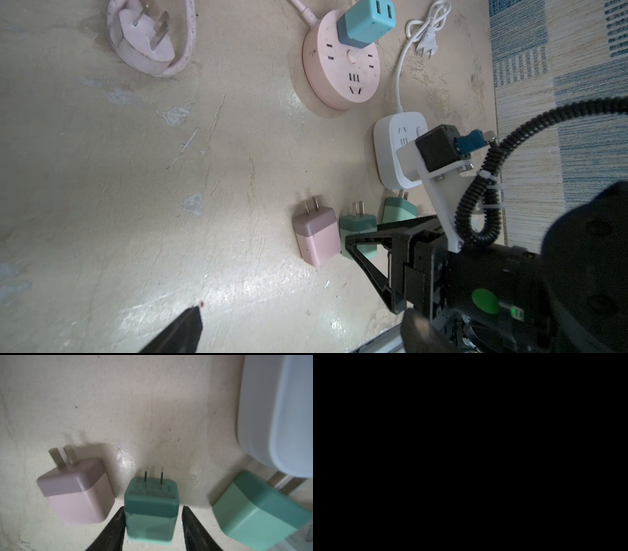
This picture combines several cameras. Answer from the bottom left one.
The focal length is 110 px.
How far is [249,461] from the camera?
0.293ft

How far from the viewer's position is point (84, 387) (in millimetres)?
79

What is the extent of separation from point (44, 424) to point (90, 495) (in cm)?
6.8

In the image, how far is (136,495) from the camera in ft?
0.261

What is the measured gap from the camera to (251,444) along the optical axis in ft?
0.229

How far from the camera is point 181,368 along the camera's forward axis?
0.072m

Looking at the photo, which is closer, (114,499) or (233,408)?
(233,408)

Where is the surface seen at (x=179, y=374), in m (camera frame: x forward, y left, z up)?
(0.073, -0.016, 0.048)

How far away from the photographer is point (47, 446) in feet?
0.320

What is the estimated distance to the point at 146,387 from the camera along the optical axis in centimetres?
7.6

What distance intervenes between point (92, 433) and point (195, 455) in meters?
0.086

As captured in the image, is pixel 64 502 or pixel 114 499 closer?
pixel 64 502

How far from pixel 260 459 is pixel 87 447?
0.128 metres

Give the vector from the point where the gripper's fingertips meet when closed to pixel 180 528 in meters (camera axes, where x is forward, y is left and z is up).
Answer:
(0.024, -0.028, -0.027)

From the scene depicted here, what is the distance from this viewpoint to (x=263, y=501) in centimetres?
7.1

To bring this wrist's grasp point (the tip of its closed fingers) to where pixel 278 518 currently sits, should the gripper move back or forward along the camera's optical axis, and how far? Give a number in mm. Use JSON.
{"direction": "back", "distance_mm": 23}

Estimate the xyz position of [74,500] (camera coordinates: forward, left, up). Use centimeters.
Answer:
(8.1, 5.8, -3.3)

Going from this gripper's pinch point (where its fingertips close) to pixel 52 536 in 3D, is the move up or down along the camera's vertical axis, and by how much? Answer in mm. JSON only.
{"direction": "down", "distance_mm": 49}

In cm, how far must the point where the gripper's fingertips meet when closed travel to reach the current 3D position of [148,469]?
3.6

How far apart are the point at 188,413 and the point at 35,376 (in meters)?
0.113

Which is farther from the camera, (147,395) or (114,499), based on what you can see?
(114,499)

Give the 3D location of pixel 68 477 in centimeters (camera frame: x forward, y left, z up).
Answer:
(7.6, 5.9, -1.7)

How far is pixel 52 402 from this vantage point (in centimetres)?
8.4

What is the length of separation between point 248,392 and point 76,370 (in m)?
0.112

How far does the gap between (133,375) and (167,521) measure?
0.099m
